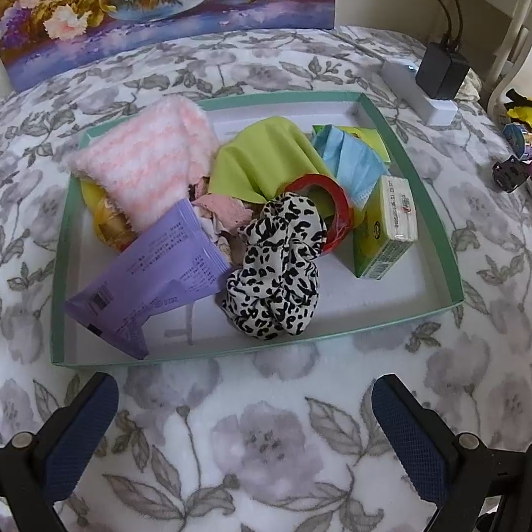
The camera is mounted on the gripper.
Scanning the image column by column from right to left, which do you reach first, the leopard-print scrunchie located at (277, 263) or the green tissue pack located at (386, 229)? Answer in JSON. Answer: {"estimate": "the green tissue pack"}
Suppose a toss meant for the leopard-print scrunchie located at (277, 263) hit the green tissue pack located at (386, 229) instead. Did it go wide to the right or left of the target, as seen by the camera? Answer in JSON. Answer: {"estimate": "right"}
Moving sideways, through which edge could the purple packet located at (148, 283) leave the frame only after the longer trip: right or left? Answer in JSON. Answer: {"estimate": "right"}
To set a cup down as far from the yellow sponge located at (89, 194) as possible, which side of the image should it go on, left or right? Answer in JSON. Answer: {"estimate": "right"}
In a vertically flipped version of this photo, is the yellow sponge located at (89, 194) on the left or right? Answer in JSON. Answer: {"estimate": "left"}
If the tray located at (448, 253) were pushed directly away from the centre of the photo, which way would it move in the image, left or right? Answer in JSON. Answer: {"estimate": "right"}
